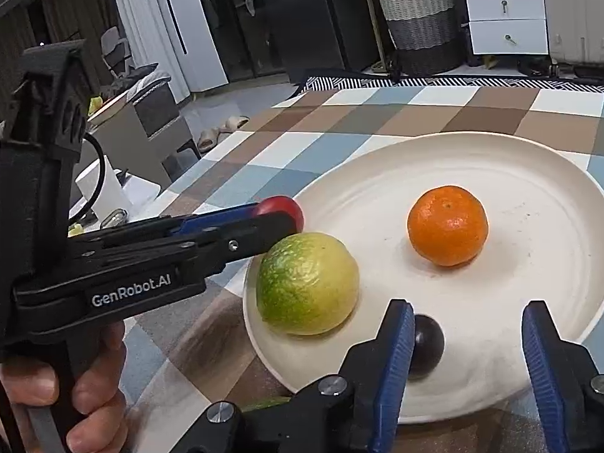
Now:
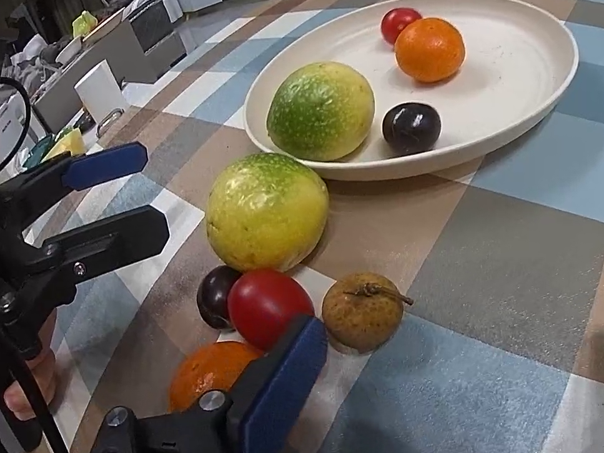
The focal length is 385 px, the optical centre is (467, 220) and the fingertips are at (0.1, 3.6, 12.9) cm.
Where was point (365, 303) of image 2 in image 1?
out of view
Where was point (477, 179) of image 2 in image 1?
[514, 404]
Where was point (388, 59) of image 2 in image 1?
[399, 225]
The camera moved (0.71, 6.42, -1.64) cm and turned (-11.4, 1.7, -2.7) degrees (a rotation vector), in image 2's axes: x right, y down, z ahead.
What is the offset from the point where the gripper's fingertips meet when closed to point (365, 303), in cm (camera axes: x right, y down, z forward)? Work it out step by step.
In image 1: out of view, so can't triangulate
Estimated depth ≈ 11.3 cm
Right of the camera ≈ -3.2 cm
Down from the camera ≈ 2.5 cm
From the fingertips = (right, down, depth) - fingertips = (-3.2, 2.5, 11.3) - (0.1, 3.6, 12.9) = (-3.3, -1.1, -1.6) cm
Between the fingers? maybe
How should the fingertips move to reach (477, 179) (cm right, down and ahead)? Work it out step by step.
In image 1: (514, 404)
Lens distortion: too large to triangulate
Estimated depth ≈ 17.2 cm
Right of the camera = (x - centre x) · depth / focal length = (477 - 467) · 17.2 / 385 = 0.4 cm
Down from the camera = (y - centre y) · depth / focal length = (179 - 220) · 17.2 / 385 = -1.8 cm
From the fingertips = (right, down, depth) - fingertips = (0.4, -1.8, 17.2) - (0.1, 3.6, 12.9) = (0.3, -5.4, 4.3) cm
Between the fingers? no
